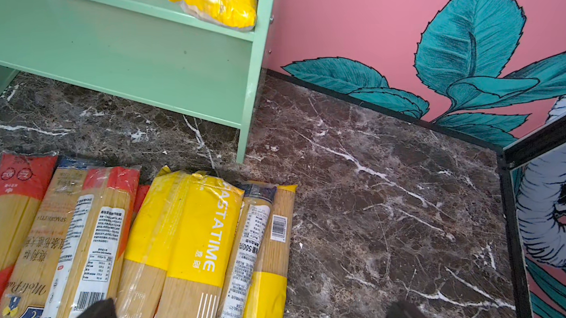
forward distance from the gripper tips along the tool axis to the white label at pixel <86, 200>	27 centimetres
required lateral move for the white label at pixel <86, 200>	Left
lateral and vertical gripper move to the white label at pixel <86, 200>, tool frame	Left by 23 centimetres; down by 14 centimetres
